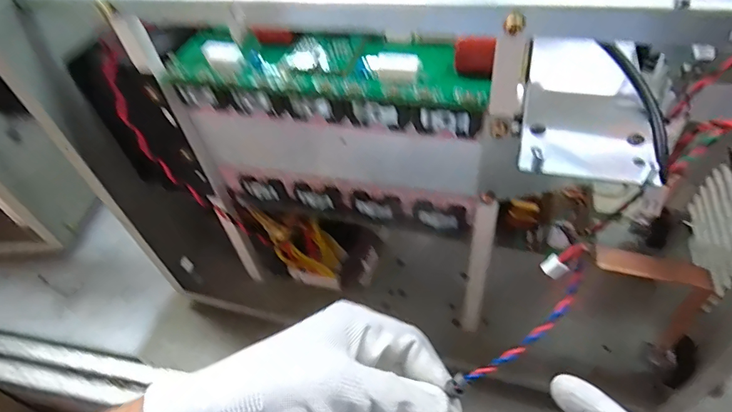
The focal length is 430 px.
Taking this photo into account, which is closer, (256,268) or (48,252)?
(256,268)

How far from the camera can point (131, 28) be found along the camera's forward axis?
252 mm

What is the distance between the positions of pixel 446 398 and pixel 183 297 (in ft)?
1.080

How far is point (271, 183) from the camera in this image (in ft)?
1.088

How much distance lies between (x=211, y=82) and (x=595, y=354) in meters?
0.367

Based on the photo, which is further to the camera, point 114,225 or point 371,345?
point 114,225

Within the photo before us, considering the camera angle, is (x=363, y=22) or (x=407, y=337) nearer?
(x=363, y=22)

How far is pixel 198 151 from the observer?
1.063 ft

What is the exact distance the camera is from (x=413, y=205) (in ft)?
0.993

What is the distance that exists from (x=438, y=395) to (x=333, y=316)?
69mm

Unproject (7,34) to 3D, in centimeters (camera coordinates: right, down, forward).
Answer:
(-21.8, -10.5, 26.3)

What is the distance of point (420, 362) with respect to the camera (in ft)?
0.780

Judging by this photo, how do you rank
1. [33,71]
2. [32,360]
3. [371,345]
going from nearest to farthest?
1. [371,345]
2. [33,71]
3. [32,360]

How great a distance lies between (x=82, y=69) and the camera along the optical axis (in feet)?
0.995

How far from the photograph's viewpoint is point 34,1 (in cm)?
25.6

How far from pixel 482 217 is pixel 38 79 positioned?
31.2 centimetres

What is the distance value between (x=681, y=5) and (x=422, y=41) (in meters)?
0.135

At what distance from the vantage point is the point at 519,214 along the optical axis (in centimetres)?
28.0

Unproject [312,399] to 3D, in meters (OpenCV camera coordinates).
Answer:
(-0.025, 0.092, 0.205)

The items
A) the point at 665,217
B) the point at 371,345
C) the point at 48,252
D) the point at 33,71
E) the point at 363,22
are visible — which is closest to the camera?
the point at 363,22

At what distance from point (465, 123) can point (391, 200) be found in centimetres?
8.8

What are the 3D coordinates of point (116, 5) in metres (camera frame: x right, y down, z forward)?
(-0.142, -0.114, 0.245)

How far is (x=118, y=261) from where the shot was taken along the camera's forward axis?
50.6 cm
